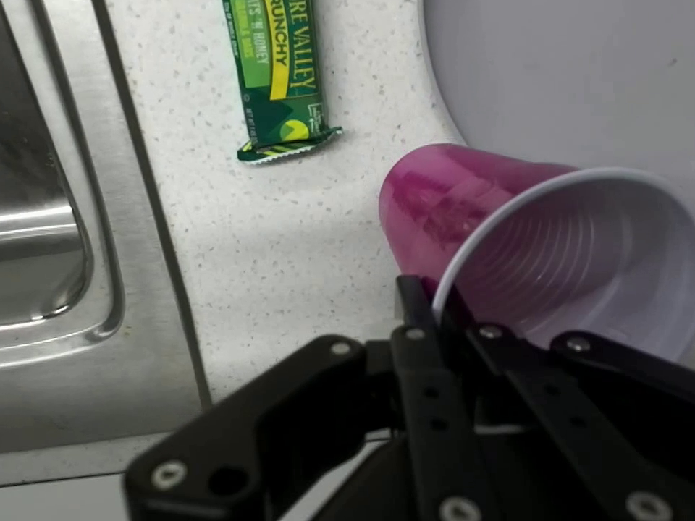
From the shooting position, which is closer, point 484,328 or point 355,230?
point 484,328

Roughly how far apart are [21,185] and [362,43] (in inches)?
11.22

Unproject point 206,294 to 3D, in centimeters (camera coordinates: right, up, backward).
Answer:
(-8.8, -2.1, -32.6)

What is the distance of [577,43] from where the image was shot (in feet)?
0.891

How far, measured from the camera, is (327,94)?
279mm

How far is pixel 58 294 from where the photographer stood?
1.091 ft

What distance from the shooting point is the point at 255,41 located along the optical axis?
0.823ft

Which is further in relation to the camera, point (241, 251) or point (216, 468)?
point (241, 251)

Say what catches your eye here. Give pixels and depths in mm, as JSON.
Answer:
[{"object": "plate", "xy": [583, 65], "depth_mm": 277}, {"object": "cup", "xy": [476, 195], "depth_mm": 162}, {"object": "green snack bar", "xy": [279, 80], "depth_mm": 257}]

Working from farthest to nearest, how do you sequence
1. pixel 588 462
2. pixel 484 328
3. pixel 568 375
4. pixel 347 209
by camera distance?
1. pixel 347 209
2. pixel 484 328
3. pixel 568 375
4. pixel 588 462

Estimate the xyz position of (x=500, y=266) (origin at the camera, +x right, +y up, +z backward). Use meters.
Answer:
(0.065, -0.003, -0.228)

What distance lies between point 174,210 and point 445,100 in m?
0.162

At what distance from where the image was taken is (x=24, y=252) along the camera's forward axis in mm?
398

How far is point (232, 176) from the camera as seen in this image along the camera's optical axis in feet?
0.971

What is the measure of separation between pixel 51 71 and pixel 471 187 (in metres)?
0.228

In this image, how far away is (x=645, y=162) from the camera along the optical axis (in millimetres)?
299

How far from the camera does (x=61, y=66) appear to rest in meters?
0.267

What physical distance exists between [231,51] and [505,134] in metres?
0.152
